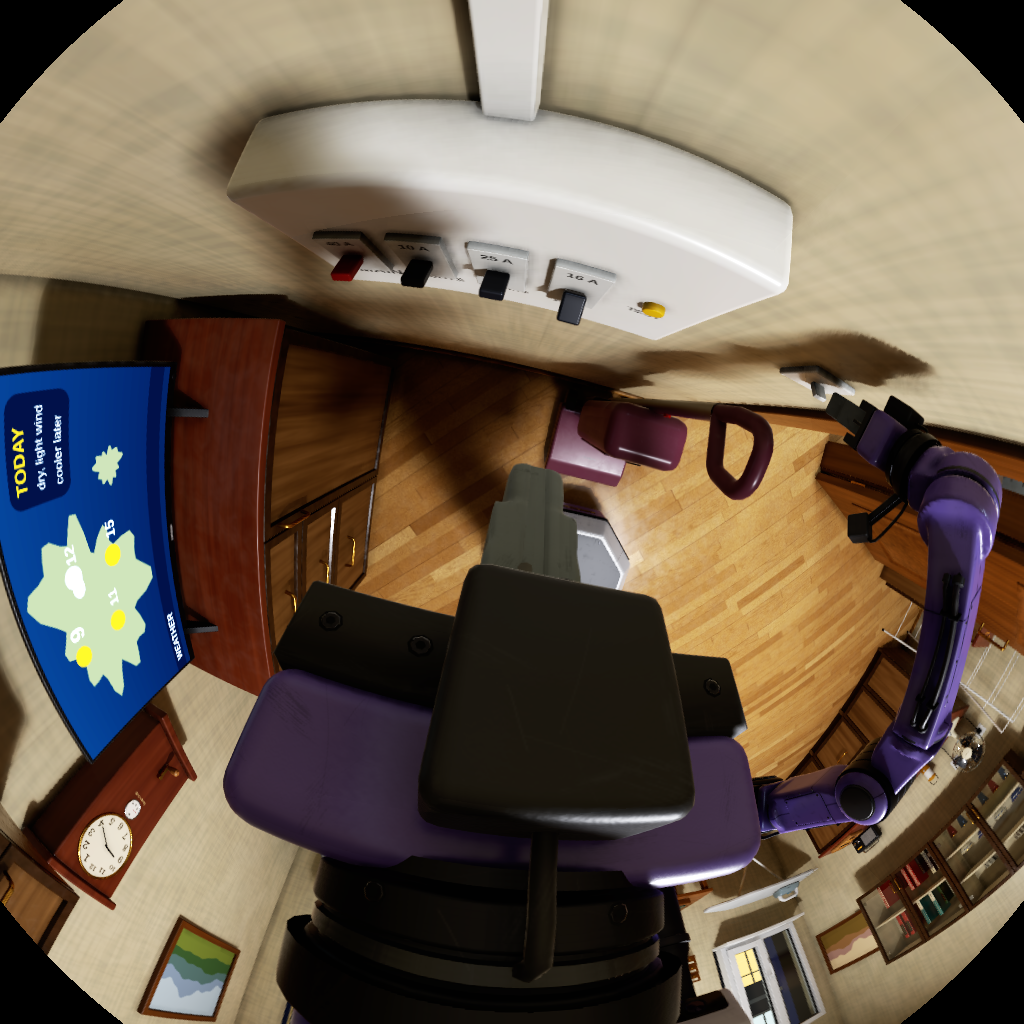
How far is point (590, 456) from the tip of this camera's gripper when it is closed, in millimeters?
1314

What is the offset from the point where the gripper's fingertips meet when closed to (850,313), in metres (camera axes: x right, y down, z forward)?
(0.254, -0.147, 0.031)

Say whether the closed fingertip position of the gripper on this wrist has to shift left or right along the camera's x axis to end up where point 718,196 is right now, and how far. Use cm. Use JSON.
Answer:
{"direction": "right", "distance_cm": 8.8}

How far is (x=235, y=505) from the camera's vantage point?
2.146 ft

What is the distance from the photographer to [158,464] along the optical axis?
1.790 ft

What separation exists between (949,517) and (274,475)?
40.16 inches

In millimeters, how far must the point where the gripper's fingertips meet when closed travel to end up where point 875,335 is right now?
326

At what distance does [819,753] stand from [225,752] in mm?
3921

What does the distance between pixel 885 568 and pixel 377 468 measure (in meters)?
2.94

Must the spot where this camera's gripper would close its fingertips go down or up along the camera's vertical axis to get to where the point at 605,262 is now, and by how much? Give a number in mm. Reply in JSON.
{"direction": "up", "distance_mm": 129}

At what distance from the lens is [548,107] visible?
10.9 cm

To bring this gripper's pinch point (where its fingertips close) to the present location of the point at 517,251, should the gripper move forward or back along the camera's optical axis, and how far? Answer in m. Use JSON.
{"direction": "forward", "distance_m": 0.028}

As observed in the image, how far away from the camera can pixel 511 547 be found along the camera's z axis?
107 mm

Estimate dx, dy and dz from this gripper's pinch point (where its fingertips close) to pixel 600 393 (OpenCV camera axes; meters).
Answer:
(0.336, -0.453, 1.273)

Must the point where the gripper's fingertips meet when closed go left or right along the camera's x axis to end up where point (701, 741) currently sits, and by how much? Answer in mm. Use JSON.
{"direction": "right", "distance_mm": 29}

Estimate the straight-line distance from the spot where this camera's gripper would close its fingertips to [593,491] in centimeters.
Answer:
142.0

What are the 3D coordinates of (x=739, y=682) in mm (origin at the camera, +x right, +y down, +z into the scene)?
(1328, 995, 1840)

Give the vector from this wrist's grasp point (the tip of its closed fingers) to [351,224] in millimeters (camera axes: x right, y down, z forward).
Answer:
(-102, -162, 12)

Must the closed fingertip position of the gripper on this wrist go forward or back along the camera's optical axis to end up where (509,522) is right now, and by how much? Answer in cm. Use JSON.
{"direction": "back", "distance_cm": 4.2}

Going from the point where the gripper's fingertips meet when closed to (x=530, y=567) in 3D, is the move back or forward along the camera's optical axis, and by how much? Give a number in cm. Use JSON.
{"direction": "back", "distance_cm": 9.8}
